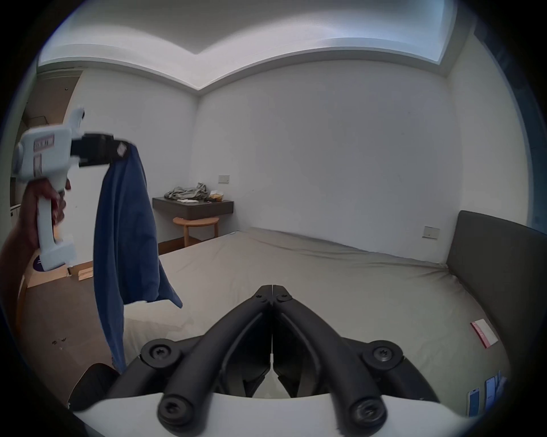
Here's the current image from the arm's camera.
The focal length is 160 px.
closer one? the spot at pixel <397, 148> / the spot at pixel <199, 282>
spot at pixel <199, 282>
Can you tell if the spot at pixel <313, 143> is closer to the camera than the spot at pixel <253, 127>?
yes
Distance, the spot at pixel <253, 127> to the spot at pixel <276, 182>, in meters? Number only.
0.67
